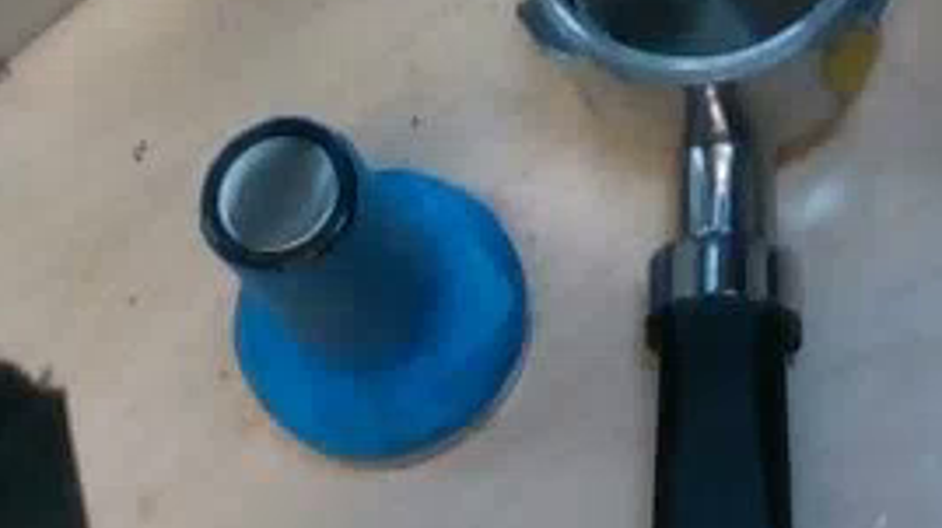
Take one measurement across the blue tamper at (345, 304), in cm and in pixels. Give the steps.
Physical size ≈ 4.8 cm
Opposite edges: (287, 428), (408, 171)
Size in the image = √((408 − 287)² + (428 − 171)²) = 284 px
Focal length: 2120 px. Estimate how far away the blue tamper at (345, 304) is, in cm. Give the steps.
Depth = focal length × physical size / size in the image = 2120 × 4.8 / 284 = 35.8 cm
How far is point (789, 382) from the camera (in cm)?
35.8
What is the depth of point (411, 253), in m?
0.336
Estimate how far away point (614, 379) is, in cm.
36.2
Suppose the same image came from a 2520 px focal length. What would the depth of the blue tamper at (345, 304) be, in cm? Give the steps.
Depth = focal length × physical size / size in the image = 2520 × 4.8 / 284 = 42.6 cm
